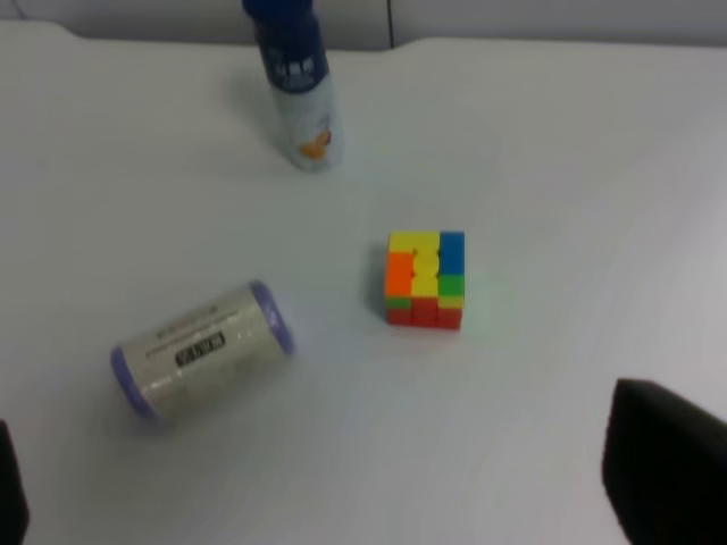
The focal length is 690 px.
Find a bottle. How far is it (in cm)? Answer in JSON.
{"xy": [286, 23], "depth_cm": 46.5}
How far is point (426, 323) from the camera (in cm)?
52.4
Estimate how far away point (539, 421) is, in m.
0.490
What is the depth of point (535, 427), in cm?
48.8
